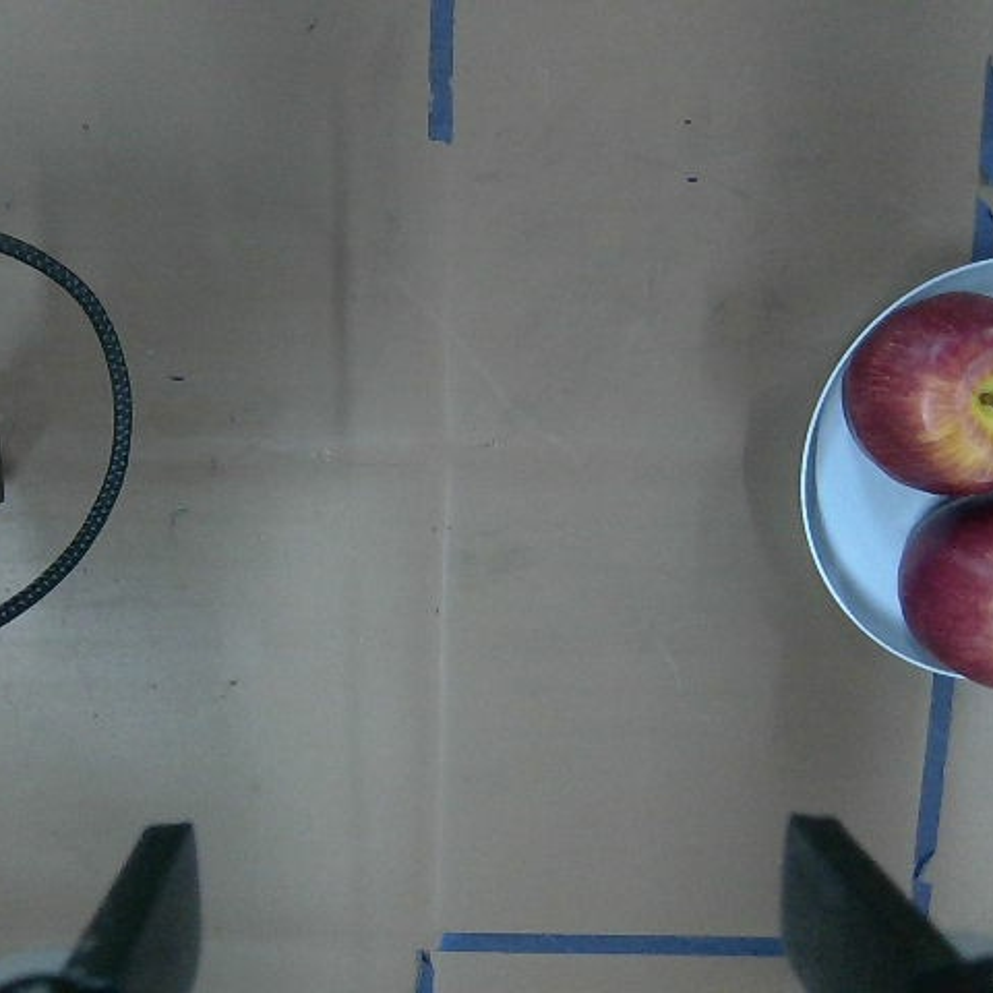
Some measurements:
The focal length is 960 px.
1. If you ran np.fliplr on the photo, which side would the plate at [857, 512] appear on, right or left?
left
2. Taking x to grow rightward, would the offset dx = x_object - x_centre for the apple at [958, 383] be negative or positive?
positive
